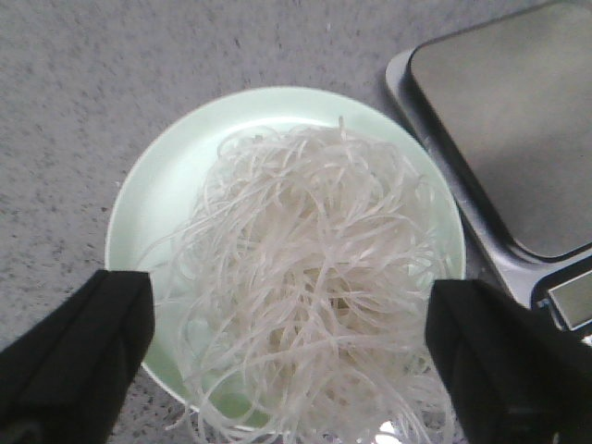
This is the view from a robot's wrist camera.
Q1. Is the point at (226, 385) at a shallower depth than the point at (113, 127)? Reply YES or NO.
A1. YES

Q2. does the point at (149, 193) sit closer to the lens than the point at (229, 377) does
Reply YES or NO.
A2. NO

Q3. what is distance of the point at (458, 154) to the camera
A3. 24.9 cm.

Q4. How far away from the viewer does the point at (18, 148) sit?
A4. Roughly 27.3 cm.

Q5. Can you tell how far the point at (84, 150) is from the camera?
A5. The camera is 27.4 cm from the point at (84, 150).

